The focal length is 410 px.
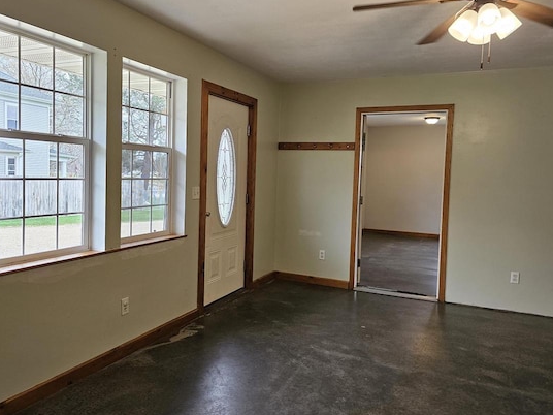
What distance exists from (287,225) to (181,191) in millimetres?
1981

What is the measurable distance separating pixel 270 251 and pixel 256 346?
2.01 m

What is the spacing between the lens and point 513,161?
4.12 metres

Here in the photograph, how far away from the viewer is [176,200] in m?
3.45

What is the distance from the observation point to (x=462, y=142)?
430 cm

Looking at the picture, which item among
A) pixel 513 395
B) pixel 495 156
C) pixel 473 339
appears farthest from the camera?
pixel 495 156

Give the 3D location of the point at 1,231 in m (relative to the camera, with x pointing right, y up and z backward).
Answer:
(-1.50, -0.13, -2.23)

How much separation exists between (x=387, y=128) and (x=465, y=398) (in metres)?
7.31

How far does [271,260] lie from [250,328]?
1.69 meters

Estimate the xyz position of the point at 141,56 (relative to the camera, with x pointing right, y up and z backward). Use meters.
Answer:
(-0.96, 1.07, -2.88)

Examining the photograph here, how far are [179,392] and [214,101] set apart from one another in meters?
2.49

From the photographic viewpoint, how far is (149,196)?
3232mm

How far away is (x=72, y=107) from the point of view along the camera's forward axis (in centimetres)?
259

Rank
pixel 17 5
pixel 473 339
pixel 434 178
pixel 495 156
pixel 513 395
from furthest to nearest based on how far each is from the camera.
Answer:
1. pixel 434 178
2. pixel 495 156
3. pixel 473 339
4. pixel 513 395
5. pixel 17 5

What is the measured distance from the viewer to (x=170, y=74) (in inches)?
126

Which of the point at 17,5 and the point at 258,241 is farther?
the point at 258,241

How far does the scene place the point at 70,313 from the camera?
2.52 meters

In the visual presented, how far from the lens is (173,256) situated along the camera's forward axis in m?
3.39

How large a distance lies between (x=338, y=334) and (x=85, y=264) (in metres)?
2.06

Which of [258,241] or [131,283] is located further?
[258,241]

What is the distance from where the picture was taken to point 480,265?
4305 millimetres

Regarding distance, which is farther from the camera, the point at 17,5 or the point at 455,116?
the point at 455,116

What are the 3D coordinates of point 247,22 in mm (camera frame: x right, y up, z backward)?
(-214, 1343, -2945)
